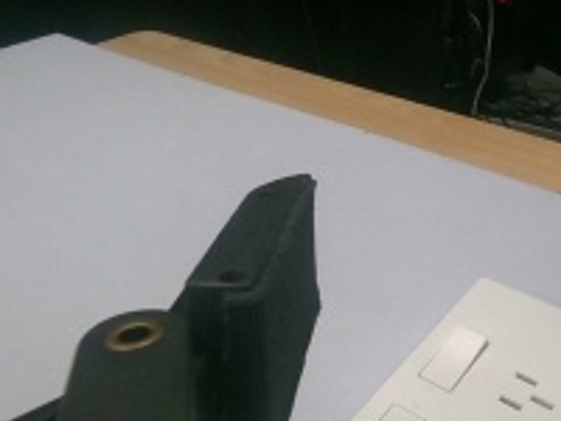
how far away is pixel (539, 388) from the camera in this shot 20.9 cm.
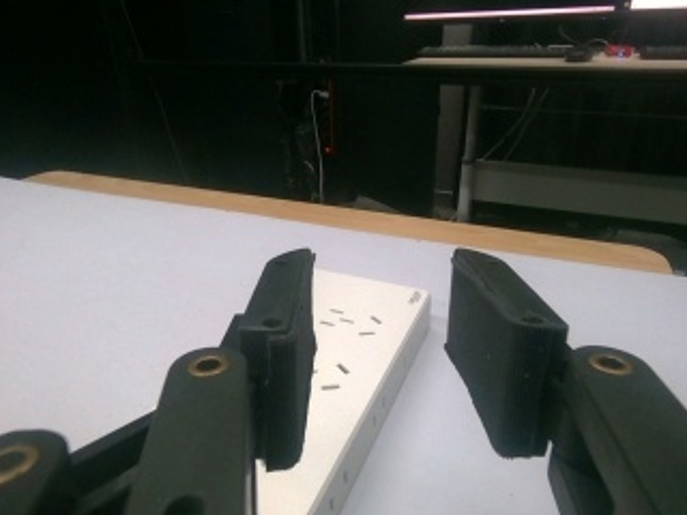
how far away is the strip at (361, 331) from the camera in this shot 24.9 cm.
